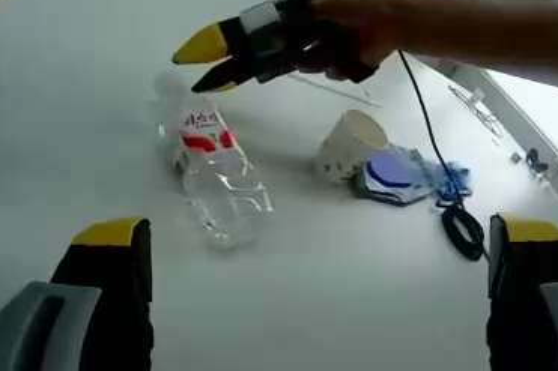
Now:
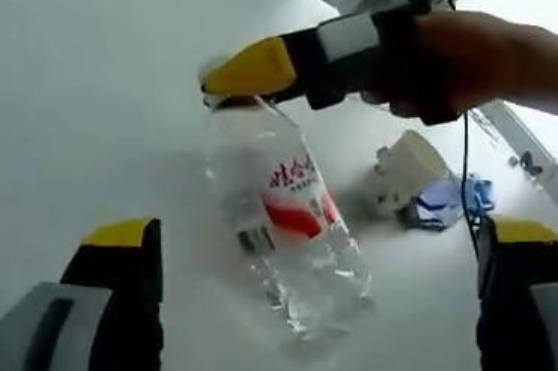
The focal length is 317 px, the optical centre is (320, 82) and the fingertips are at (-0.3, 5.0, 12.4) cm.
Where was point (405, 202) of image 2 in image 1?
[349, 171]
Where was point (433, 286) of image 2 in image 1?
[395, 262]
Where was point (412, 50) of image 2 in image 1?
[315, 25]
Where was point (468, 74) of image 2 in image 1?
[365, 38]
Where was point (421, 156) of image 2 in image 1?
[360, 131]
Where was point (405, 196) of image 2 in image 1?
[347, 165]
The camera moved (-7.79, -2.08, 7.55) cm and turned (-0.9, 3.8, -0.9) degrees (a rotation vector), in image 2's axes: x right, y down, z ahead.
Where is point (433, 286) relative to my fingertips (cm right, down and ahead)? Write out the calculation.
Match in image 1: (395, 262)
Lens distortion: too large to triangulate
Depth ~ 26.0 cm
Right of the camera ~ 11.7 cm
Down from the camera ~ 20.9 cm
Offset = (right, down, depth) - fingertips = (11.7, 20.9, 26.0) - (-0.3, 5.0, 12.4) = (12.0, 15.9, 13.6) cm
Would closing now pinch that exact spot? no
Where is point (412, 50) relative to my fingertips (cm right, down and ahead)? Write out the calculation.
Match in image 1: (315, 25)
Lens distortion: small
Without the rotation = (315, 25) rotated by (0.9, -3.8, 0.9) degrees = (295, 19)
Disparity in x = 295 - 412 = -117 px
Pixels from centre = 295 - 320 = -25 px
Depth = (focal length * move right - pixels from centre * move ahead) / disparity = (317 * (-7.79) - (-25) * 7.55) / (-117) = (-2469.43 - (-188.75)) / (-117) = -2280.68 / (-117) = 19.5 cm
Right of the camera ~ 5.9 cm
Down from the camera ~ -2.0 cm
Offset = (right, down, depth) - fingertips = (5.9, -2.0, 19.5) - (-0.3, 5.0, 12.4) = (6.2, -7.0, 7.1) cm
Would closing now pinch that exact spot? no
